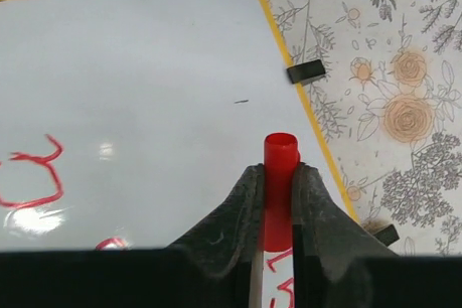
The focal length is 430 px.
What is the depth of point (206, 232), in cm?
8.5
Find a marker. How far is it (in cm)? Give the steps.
Location: (281, 162)
Edges: (281, 133), (281, 251)
Size in pixels = 251 - 133 = 118 px
Actual size ≈ 3.7 cm
Distance = focal length × actual size / size in pixels = 430 × 3.7 / 118 = 13.5 cm
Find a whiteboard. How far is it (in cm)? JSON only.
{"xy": [115, 80], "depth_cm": 26.0}
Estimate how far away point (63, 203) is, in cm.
23.0
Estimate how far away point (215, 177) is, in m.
0.28
